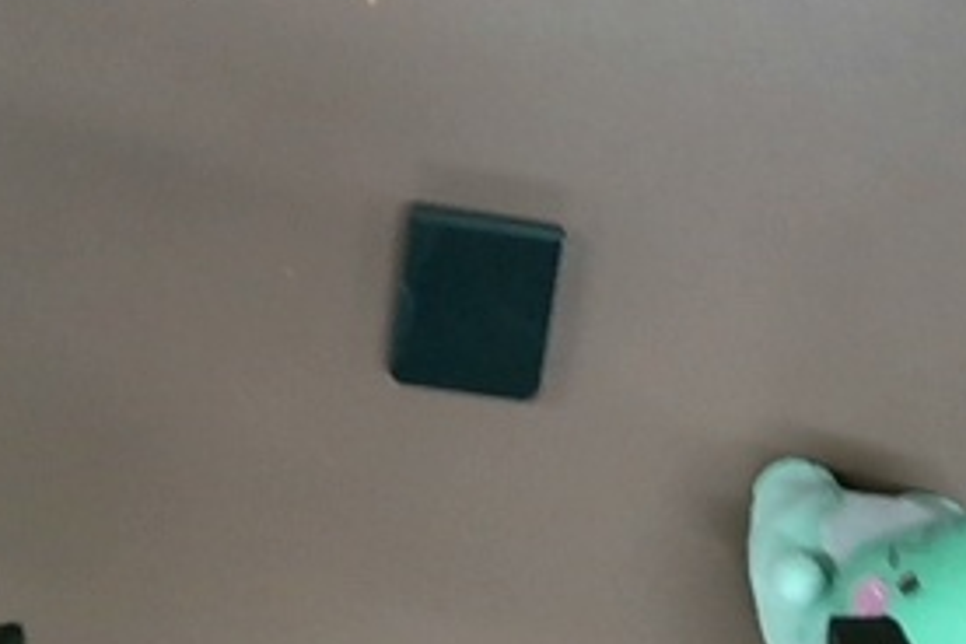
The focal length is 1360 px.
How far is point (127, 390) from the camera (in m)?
0.646
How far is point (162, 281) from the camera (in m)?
0.639
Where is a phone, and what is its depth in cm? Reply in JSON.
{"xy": [481, 302], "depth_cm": 63.4}
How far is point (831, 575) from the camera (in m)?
0.559
